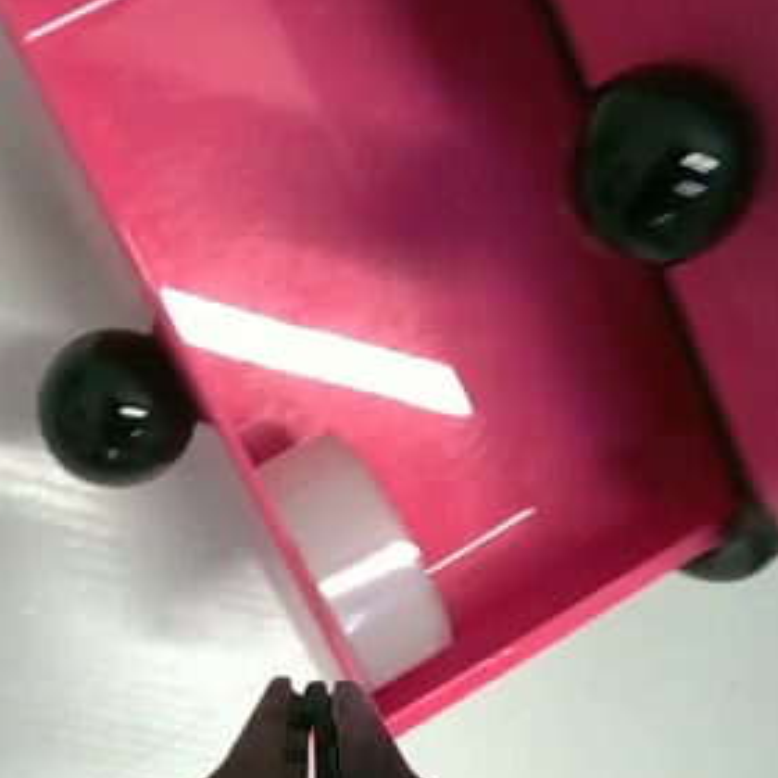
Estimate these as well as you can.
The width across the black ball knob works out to 2.8 centimeters.
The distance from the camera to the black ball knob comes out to 20.2 centimeters.
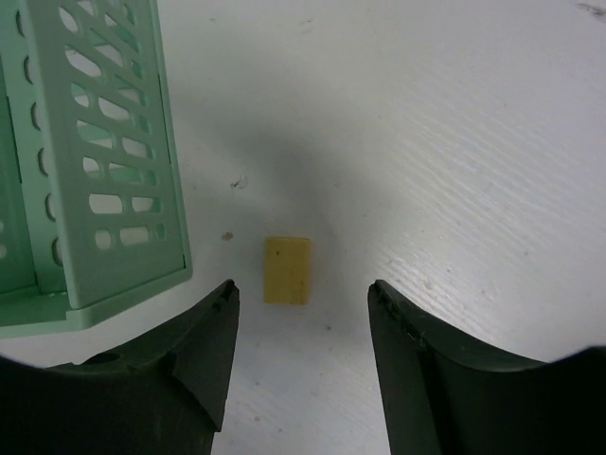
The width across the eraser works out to 2.3 centimeters.
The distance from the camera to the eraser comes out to 18.7 centimeters.
